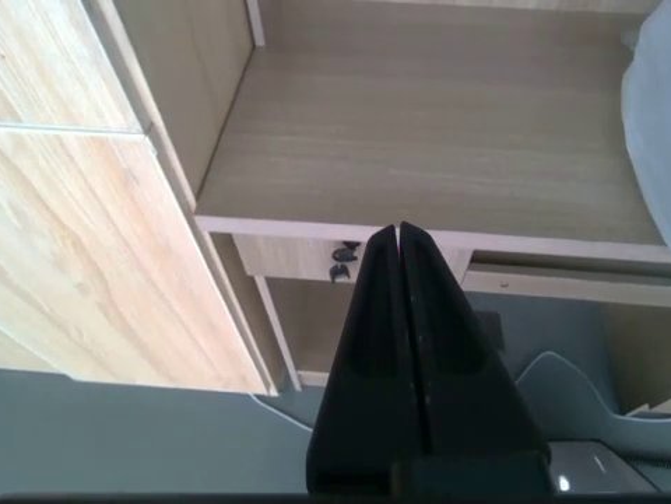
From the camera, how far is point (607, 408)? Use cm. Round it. 109
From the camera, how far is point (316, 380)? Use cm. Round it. 109
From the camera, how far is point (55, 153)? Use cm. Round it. 46
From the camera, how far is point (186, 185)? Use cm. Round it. 51
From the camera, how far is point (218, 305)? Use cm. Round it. 70
